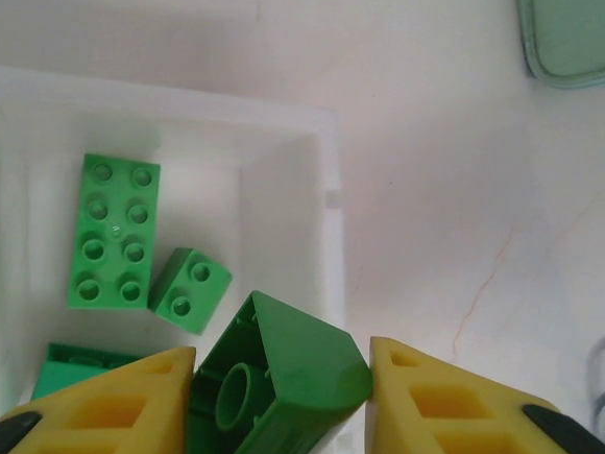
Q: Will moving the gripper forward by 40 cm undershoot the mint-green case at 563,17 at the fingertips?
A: no
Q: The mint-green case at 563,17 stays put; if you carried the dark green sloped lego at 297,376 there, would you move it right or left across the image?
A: right
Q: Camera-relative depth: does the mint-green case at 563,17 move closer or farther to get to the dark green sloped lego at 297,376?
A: closer
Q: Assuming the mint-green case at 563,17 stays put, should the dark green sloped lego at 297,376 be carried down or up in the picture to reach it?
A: up
